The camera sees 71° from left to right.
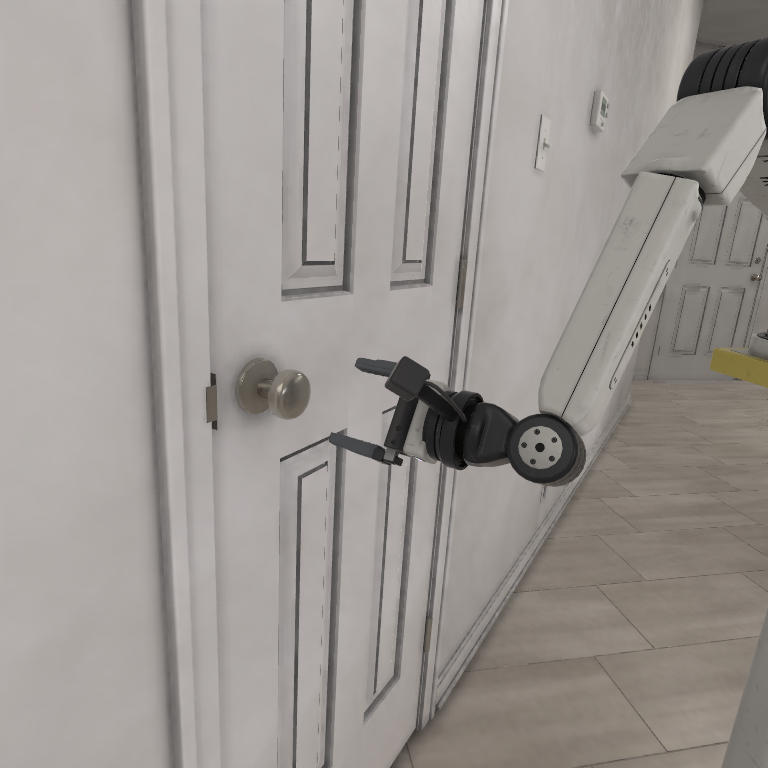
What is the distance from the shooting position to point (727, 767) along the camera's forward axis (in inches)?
35.61

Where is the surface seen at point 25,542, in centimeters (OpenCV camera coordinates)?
(-27.2, 12.0, 41.0)

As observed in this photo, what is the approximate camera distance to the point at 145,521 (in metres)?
0.501

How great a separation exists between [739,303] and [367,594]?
5.338 m

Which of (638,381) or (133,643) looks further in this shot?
(638,381)

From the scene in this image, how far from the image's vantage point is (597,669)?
151.7 centimetres

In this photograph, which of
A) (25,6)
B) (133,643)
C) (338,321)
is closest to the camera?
(25,6)

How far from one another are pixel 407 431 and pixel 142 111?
1.092ft

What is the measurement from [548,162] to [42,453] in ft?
4.249

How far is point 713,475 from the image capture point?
9.531ft

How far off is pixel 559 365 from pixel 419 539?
74.8 cm

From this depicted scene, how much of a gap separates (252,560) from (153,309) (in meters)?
0.337

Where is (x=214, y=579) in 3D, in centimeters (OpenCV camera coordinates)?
(-18.2, 21.0, 57.9)

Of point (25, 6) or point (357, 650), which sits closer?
point (25, 6)

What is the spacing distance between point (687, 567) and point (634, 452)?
121.0 centimetres

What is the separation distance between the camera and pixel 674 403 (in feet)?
13.949

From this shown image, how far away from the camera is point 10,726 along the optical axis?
0.427 metres

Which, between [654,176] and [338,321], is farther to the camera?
[338,321]

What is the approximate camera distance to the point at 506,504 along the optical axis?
1.616 meters

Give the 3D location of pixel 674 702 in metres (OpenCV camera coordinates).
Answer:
(0.765, 0.839, 1.421)

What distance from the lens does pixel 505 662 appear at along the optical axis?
1521 millimetres

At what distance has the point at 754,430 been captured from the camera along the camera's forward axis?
12.161 ft

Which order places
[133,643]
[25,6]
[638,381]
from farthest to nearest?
[638,381]
[133,643]
[25,6]
